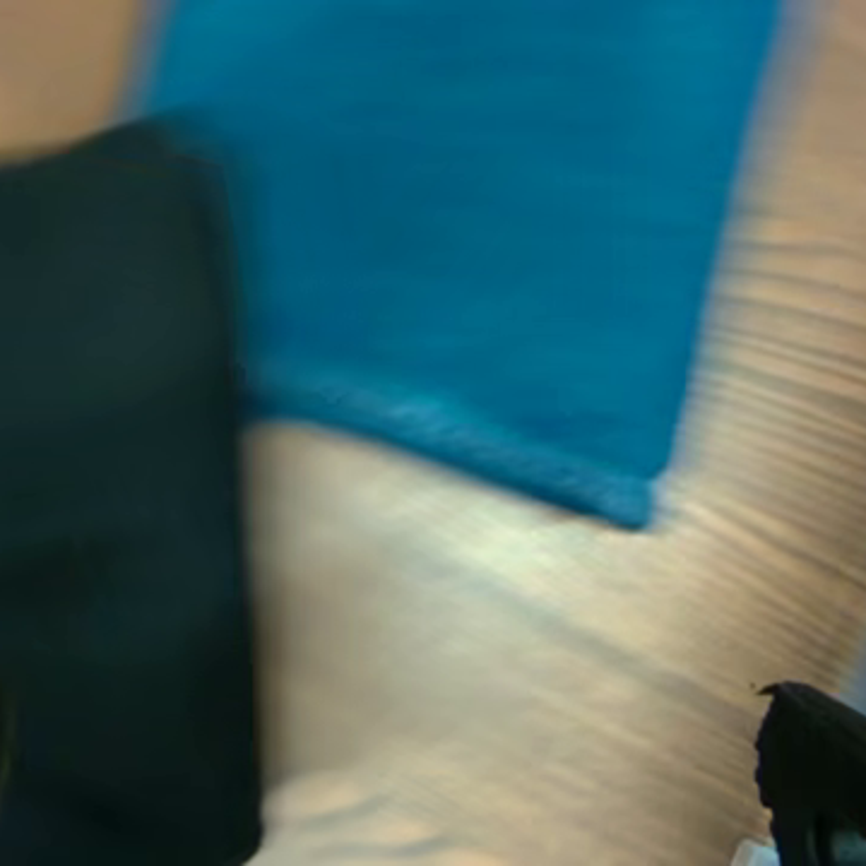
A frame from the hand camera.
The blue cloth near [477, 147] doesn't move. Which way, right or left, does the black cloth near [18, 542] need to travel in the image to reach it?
right
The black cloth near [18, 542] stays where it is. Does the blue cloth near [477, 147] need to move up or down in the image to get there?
down
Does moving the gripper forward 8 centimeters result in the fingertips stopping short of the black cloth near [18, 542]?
yes
